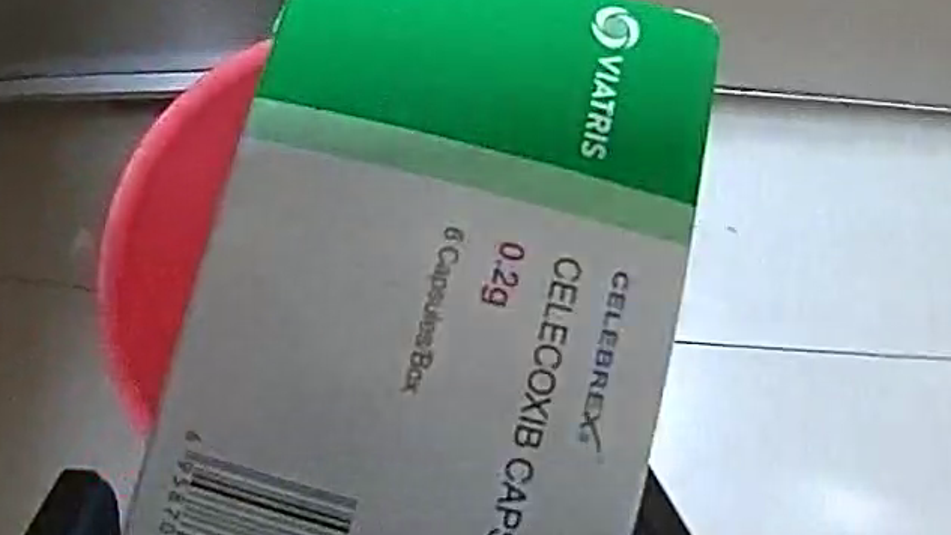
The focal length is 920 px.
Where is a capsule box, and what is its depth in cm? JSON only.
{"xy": [427, 424], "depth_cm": 9.4}
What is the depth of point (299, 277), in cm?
9.8
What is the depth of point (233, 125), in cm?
42.2
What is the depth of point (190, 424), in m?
0.096
